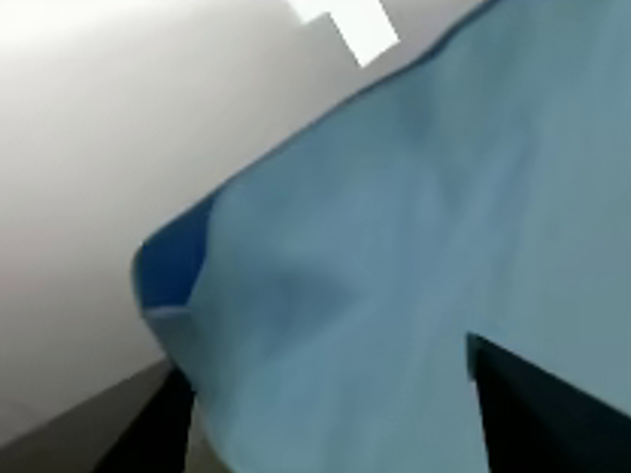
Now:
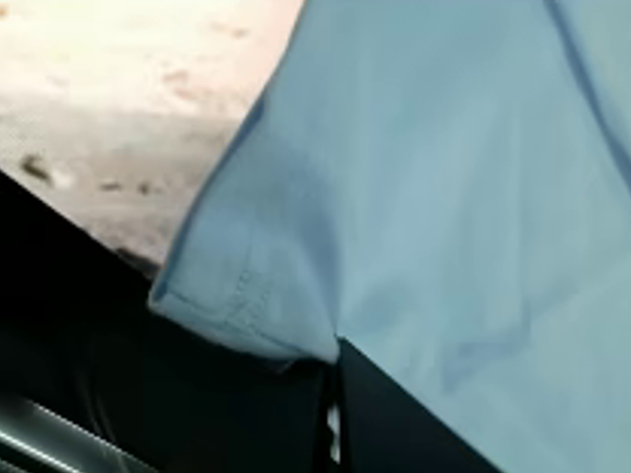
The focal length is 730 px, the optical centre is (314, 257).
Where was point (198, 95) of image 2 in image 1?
out of view
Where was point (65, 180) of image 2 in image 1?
out of view
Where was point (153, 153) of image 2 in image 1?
out of view
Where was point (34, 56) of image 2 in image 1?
out of view
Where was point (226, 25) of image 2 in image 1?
out of view
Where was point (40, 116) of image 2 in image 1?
out of view
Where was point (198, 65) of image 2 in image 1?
out of view
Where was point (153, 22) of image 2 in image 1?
out of view
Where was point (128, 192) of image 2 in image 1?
out of view
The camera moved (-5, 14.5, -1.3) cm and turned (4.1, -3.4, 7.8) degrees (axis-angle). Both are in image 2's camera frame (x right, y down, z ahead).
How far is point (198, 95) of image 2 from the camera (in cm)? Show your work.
Match in image 1: out of view, so can't triangulate
Depth by eye ≈ 19.1 cm
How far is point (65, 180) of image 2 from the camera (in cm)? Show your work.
Match in image 1: out of view, so can't triangulate
Depth by eye ≈ 18.4 cm
